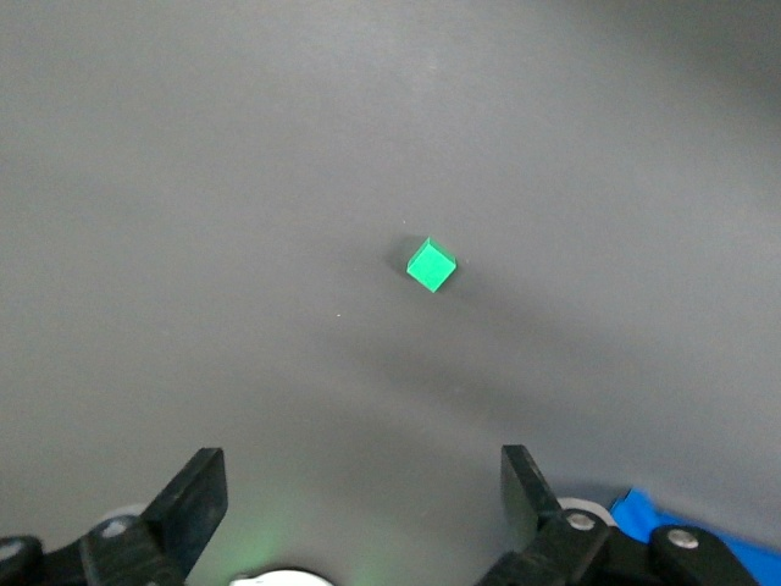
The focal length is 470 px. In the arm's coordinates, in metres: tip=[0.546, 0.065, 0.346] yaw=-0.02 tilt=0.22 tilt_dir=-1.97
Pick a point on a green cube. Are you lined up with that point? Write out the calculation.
Green cube: at (432, 263)
Going straight down, the gripper lands at: (410, 266)
Gap right in the picture ~ 0.022 m
Gap up in the picture ~ 0.003 m
Picture right, in the arm's axes = (cos(yaw), sin(yaw)) = (cos(-0.02), sin(-0.02)) = (1.000, -0.020)
Picture up, in the arm's axes = (-sin(yaw), cos(yaw)) = (0.020, 1.000)
Move = gap right * picture right + gap up * picture up = 0.022 * (1.000, -0.020) + 0.003 * (0.020, 1.000) = (0.022, 0.003) m
New position = tip + move = (0.546, 0.065) + (0.022, 0.003) = (0.568, 0.068) m
Distance to move = sqrt(0.022**2 + 0.003**2) = 0.022 m
Lined up (within 0.02 m)? 0.022 >= 0.02, so no
